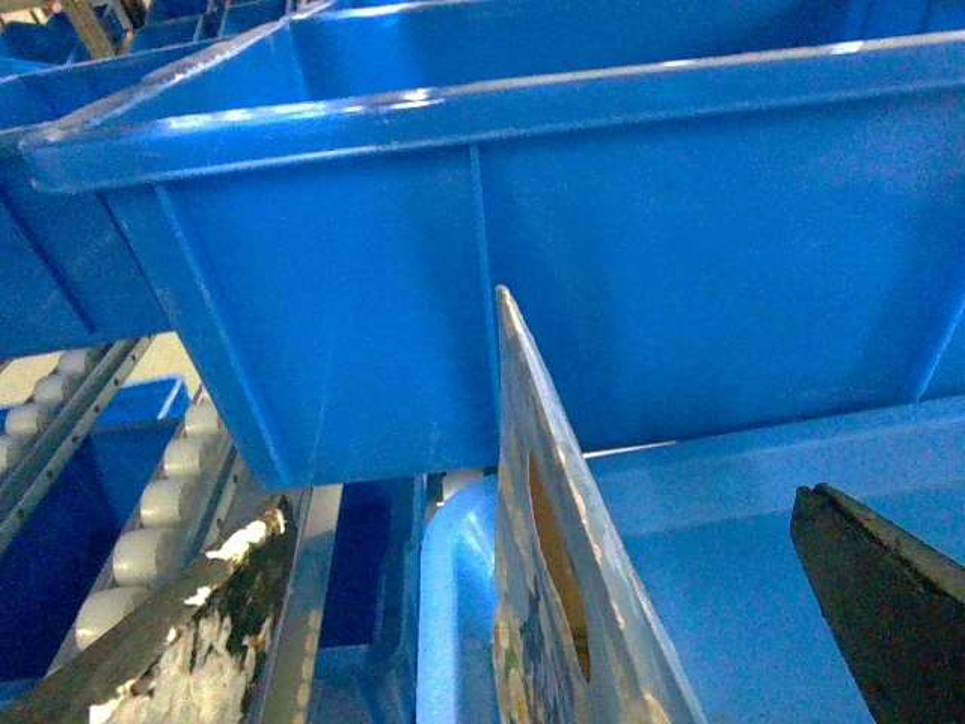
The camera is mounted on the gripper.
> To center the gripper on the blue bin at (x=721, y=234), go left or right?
Should be right.
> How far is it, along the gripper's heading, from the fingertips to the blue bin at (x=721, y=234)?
Approx. 141 mm.
